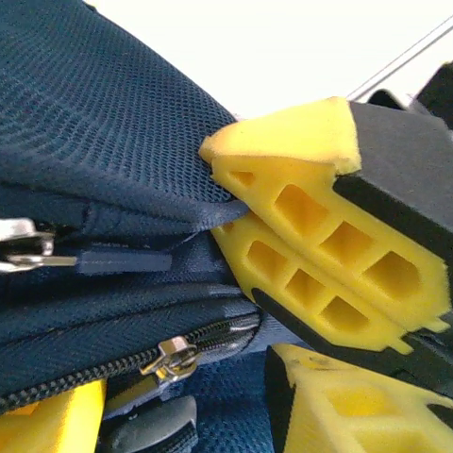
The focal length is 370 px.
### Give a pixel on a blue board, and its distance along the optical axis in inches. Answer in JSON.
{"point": null, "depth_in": null}

